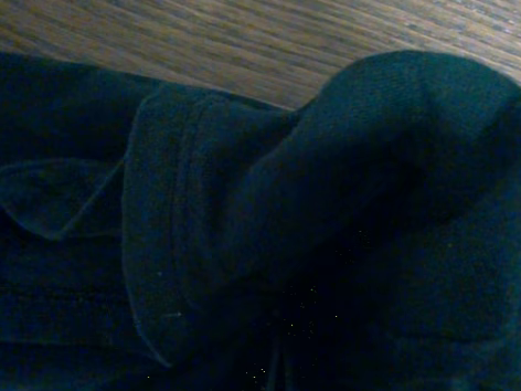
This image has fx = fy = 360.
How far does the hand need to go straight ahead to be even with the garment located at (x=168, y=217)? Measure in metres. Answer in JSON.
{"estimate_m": 0.009}
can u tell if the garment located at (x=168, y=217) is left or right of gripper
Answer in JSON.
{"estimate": "left"}
